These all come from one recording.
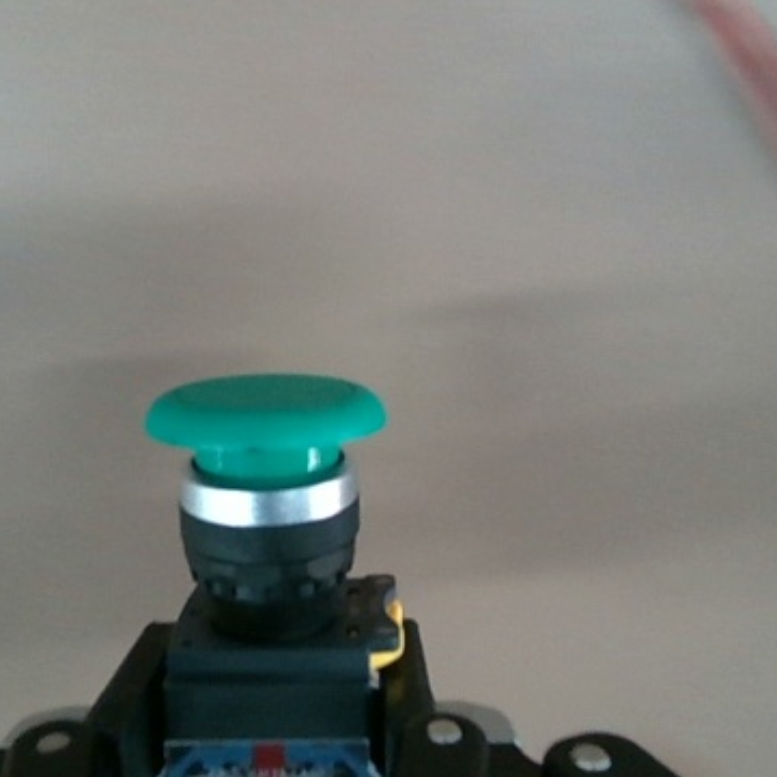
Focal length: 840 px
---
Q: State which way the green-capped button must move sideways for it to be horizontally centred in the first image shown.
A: right
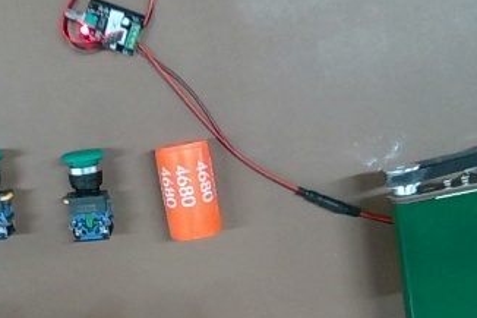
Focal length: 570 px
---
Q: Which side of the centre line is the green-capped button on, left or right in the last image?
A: left
